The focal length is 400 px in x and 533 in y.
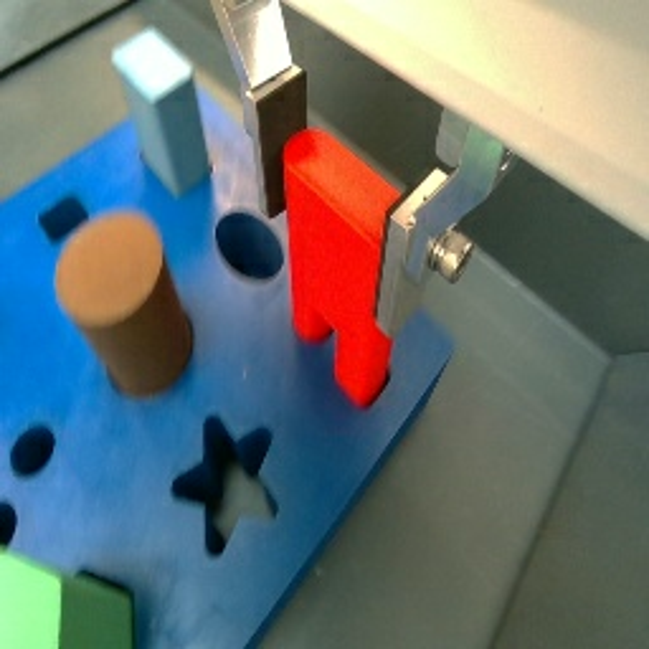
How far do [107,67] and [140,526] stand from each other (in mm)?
336

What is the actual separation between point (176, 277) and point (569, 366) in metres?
0.245

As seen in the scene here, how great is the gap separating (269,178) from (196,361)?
0.264 feet

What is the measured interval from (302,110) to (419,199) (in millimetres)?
60

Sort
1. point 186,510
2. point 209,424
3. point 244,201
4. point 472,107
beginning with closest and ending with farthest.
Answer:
point 472,107
point 186,510
point 209,424
point 244,201

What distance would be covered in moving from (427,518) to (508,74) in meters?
0.188

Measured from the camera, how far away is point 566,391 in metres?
0.246

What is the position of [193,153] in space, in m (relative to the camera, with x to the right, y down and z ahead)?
(-0.071, -0.074, 0.227)

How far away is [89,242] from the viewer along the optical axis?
0.156 metres

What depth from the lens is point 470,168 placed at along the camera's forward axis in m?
0.095

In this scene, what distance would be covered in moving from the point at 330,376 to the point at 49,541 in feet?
0.420

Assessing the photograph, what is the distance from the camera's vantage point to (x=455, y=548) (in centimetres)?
20.8

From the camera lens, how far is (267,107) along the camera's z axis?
0.132 meters

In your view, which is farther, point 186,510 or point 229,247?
point 229,247

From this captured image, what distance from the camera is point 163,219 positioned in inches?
8.94

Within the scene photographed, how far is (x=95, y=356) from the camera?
0.191 meters

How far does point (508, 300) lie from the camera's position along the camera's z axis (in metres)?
0.273

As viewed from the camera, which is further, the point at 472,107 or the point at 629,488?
the point at 629,488

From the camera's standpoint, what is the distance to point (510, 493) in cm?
22.0

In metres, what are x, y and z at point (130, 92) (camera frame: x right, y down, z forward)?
(-0.100, -0.093, 0.209)

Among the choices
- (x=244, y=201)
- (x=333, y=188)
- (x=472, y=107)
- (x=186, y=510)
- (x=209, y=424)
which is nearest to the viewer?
(x=472, y=107)

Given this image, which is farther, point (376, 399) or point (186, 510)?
point (376, 399)

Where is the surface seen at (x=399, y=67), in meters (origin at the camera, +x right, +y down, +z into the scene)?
(0.016, -0.038, 0.077)
